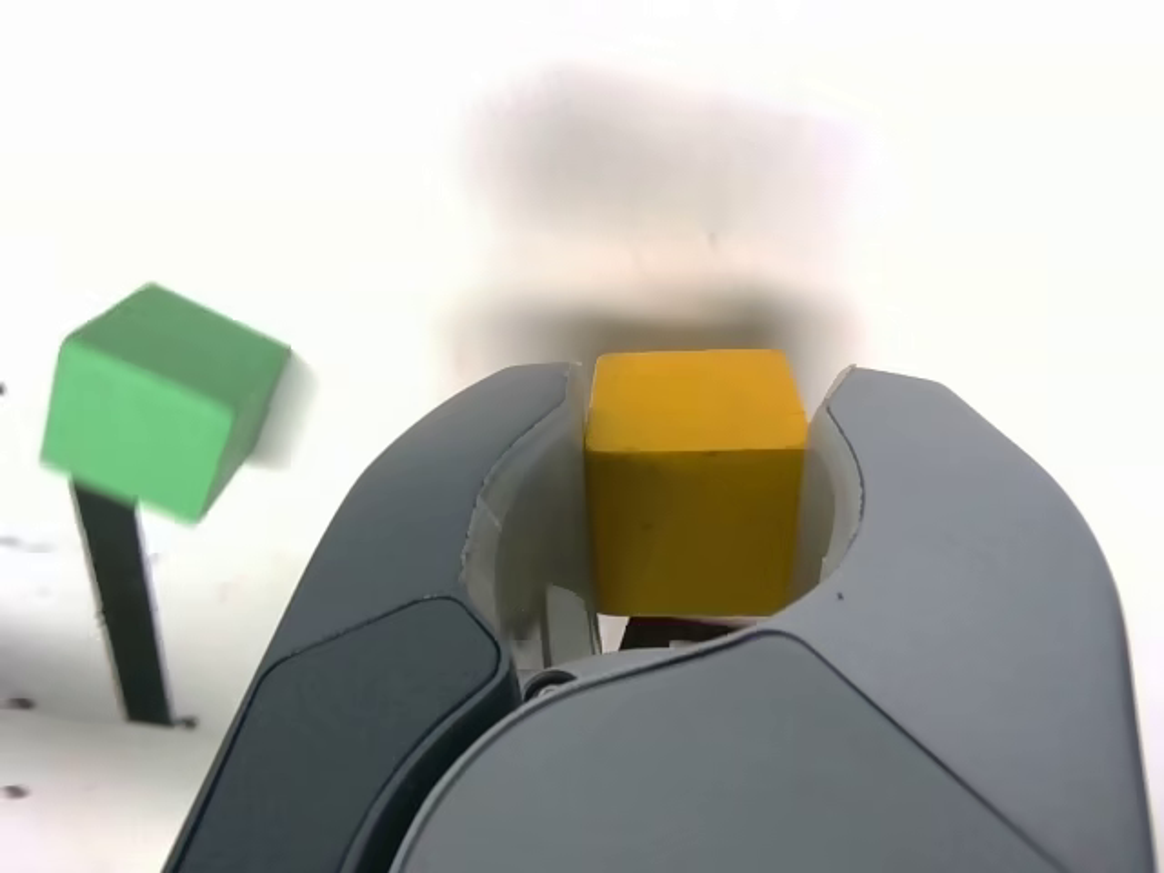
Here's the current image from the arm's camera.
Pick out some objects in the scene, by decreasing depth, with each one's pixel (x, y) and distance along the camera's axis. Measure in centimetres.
- black strip: [111, 537]; 24.0 cm
- green cube: [160, 397]; 16.6 cm

